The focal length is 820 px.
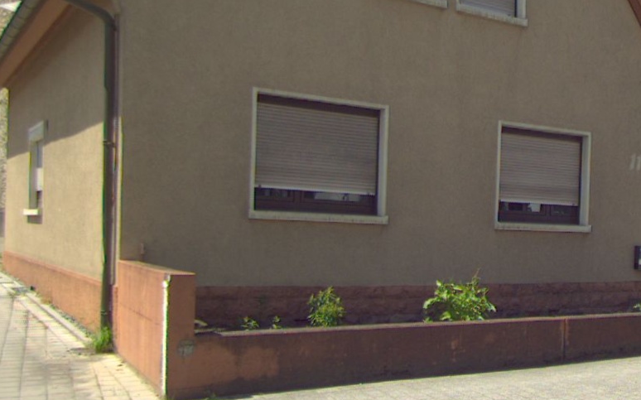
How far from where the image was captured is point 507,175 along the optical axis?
1152 centimetres

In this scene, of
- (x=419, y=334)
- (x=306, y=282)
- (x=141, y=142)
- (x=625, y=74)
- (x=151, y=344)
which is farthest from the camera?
(x=625, y=74)

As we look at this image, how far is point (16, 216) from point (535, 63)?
980 centimetres

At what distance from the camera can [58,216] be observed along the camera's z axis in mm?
12127

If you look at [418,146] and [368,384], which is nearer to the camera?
[368,384]

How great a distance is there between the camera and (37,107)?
14.0 meters

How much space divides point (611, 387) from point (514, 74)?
5.36 meters

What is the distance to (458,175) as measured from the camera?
10970 millimetres

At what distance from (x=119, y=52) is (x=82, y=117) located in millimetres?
1642

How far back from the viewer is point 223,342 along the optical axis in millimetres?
7153

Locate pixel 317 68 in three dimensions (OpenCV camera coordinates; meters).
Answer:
(0.01, -1.51, 10.14)

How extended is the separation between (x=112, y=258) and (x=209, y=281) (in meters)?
1.09

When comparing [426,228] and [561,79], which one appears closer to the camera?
[426,228]

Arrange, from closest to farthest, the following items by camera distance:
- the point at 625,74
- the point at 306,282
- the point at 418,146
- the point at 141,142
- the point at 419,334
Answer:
the point at 419,334
the point at 141,142
the point at 306,282
the point at 418,146
the point at 625,74

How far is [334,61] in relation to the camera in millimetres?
10224

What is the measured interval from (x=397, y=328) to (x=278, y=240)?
7.74 feet

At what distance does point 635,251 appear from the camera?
1222 cm

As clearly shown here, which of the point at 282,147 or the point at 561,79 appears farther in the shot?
the point at 561,79

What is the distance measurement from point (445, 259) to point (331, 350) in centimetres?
366

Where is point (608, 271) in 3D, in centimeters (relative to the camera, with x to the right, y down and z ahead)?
(447, 105, 1215)

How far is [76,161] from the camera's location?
10.8 metres

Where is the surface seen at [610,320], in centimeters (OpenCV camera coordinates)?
(350, 140, 942)

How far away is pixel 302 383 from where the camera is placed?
7266mm
